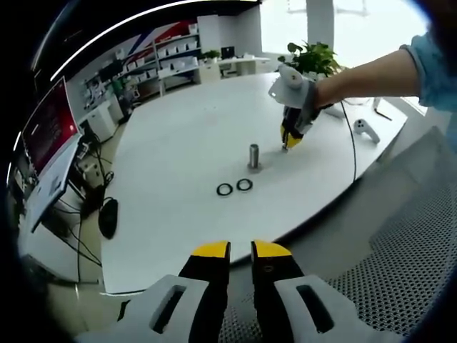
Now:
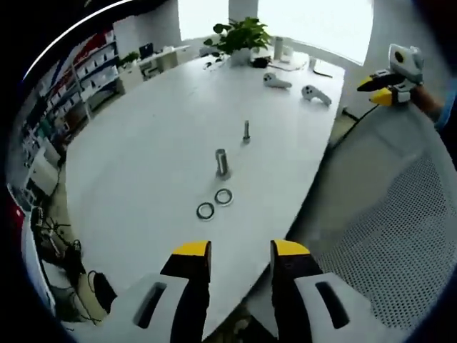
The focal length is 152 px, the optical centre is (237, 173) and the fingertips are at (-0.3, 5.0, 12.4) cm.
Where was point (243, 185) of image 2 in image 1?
[266, 182]
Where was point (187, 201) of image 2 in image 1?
[213, 178]
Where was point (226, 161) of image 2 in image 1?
[257, 157]
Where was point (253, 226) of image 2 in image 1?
[258, 216]
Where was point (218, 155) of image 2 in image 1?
[251, 148]
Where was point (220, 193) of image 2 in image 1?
[243, 181]
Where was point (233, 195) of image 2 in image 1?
[254, 186]
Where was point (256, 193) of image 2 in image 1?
[274, 192]
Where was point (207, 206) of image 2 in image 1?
[227, 187]
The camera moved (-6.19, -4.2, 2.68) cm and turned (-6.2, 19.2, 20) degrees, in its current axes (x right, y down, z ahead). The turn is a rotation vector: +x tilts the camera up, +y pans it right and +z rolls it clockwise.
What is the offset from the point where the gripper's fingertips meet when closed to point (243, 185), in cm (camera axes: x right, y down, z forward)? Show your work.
Same point in image 1: (266, 182)
Lens distortion: small
With the camera's turn undone = (266, 182) rotated by (6.2, -19.2, -20) degrees = (214, 164)
Shift in x = 214 - 243 = -29 px
Pixels from centre = 214 - 237 = -23 px
Depth = (focal length * move right - pixels from centre * move ahead) / shift = (152 * (-6.19) - (-23) * 2.68) / (-29) = (-940.88 - (-61.64)) / (-29) = -879.24 / (-29) = 30.3 cm
Right of the camera = (x - centre x) * depth / focal length = (243 - 237) * 30.3 / 152 = 1.2 cm
Down from the camera = (y - centre y) * depth / focal length = (185 - 173) * 30.3 / 152 = 2.4 cm
From the fingertips = (right, down, depth) - fingertips = (1.2, 2.4, 30.3) - (-0.3, 5.0, 12.4) = (1.5, -2.6, 17.9) cm
Is that point where the fingertips would close? no
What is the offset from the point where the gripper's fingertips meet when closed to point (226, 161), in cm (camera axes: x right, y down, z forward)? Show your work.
Same point in image 1: (257, 157)
Lens distortion: small
With the camera's turn undone = (257, 157) rotated by (6.2, -19.2, -20) degrees = (196, 143)
Shift in x = 196 - 226 = -30 px
Pixels from centre = 196 - 237 = -41 px
Depth = (focal length * move right - pixels from centre * move ahead) / shift = (152 * (-6.19) - (-41) * 2.68) / (-30) = (-940.88 - (-109.88)) / (-30) = -831 / (-30) = 27.7 cm
Right of the camera: about -2.2 cm
Down from the camera: about -2.2 cm
From the fingertips = (right, down, depth) - fingertips = (-2.2, -2.2, 27.7) - (-0.3, 5.0, 12.4) = (-1.9, -7.2, 15.3) cm
Is that point where the fingertips would close? no
